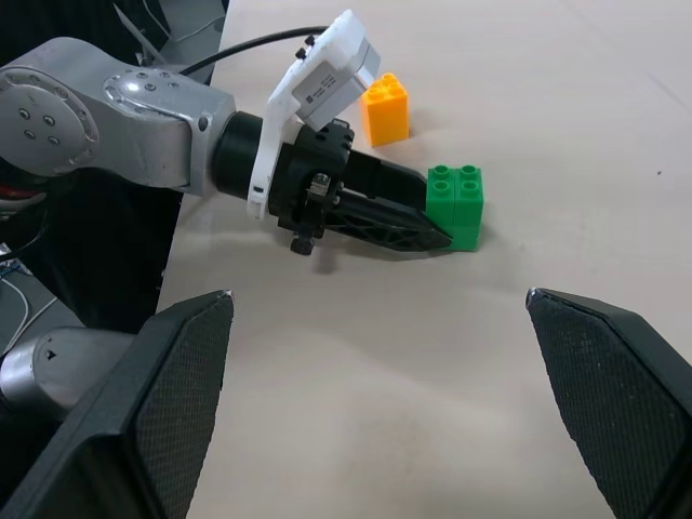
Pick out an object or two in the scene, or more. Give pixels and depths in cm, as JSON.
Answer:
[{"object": "green cube", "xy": [455, 203], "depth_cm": 22.4}]

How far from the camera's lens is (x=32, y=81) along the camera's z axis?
0.643 ft

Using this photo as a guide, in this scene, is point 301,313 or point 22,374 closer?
point 301,313

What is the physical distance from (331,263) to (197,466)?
17.7cm

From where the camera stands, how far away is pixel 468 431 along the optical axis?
177 mm

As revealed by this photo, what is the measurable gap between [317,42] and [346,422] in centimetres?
16.5

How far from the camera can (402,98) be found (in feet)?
0.97

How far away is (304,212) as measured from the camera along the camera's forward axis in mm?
216

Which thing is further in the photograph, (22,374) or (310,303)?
(22,374)

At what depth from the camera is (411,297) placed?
22.5 centimetres

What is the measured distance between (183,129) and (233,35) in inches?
13.53

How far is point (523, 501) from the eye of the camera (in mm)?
156

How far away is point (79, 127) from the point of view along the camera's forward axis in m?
0.21

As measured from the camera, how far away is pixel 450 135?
31.4cm

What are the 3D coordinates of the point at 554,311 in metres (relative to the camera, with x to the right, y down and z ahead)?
(0.046, 0.011, 0.092)

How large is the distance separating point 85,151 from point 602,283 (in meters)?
0.27

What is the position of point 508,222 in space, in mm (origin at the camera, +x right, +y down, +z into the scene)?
(99, -22, 250)
